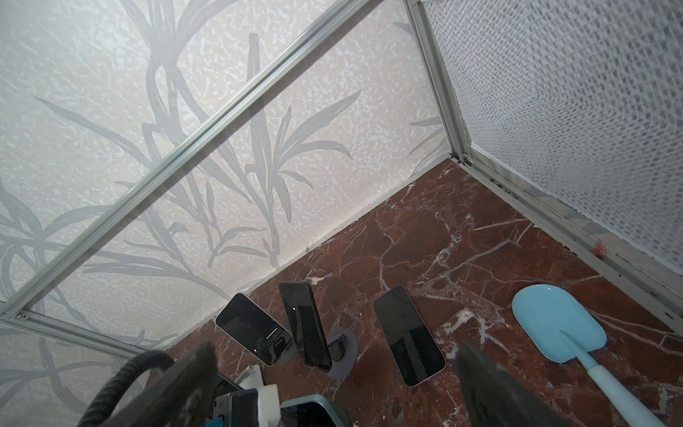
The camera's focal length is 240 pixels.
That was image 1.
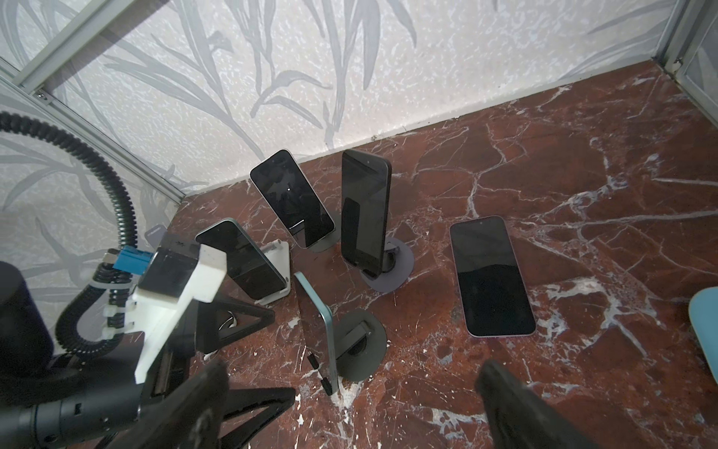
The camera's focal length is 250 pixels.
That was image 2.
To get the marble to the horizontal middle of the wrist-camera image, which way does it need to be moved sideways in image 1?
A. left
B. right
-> A
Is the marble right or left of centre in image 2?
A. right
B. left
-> A
